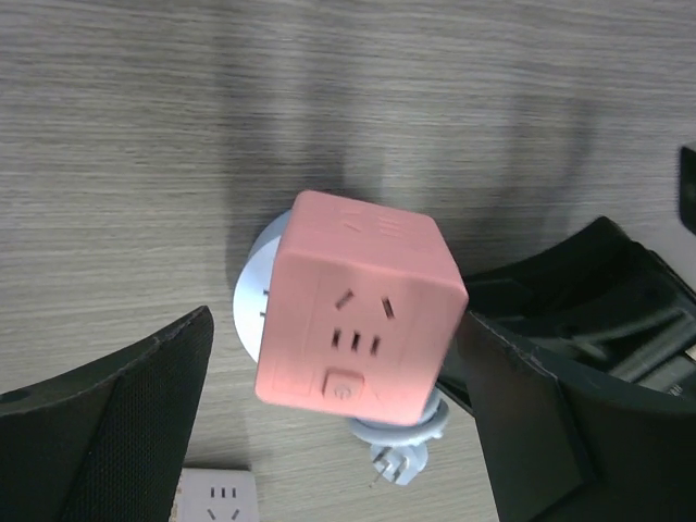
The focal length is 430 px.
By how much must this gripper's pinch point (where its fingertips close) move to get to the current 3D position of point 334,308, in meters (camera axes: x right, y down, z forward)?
(-0.001, -0.005, -0.021)

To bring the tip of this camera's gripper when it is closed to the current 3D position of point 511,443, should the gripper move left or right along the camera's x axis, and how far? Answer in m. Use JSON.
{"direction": "right", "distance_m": 0.043}

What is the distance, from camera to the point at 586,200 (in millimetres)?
263

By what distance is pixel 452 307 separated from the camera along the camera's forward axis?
0.420 feet

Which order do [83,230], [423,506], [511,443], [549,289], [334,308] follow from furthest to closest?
1. [423,506]
2. [549,289]
3. [83,230]
4. [334,308]
5. [511,443]

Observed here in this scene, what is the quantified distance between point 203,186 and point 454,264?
0.412 ft

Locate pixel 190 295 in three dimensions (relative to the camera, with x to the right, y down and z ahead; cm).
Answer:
(-8.2, 1.6, 22.0)

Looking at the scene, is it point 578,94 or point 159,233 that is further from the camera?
point 578,94

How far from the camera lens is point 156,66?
17.7cm

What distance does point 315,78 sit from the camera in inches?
7.66

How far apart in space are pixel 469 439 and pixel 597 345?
0.596 feet

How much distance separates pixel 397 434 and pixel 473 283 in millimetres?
88

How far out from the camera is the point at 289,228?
0.14m

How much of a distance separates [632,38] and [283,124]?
19.4cm

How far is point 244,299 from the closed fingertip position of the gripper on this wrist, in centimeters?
6.7

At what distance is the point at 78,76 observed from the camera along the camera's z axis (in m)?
0.17

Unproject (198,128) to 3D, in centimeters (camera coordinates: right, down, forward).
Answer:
(-6.7, -6.0, 19.0)

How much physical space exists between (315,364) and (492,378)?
0.05m

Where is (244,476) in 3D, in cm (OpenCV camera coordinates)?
(-6.6, 13.4, 26.7)

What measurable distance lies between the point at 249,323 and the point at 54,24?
0.14 m

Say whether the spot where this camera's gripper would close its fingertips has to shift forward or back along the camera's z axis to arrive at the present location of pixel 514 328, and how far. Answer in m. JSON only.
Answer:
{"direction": "forward", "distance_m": 0.039}

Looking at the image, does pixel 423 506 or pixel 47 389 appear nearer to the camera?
pixel 47 389

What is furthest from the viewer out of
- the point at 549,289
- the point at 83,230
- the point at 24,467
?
the point at 549,289

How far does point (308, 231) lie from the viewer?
13.5 centimetres

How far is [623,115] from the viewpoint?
246mm

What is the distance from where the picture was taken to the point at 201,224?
0.681ft
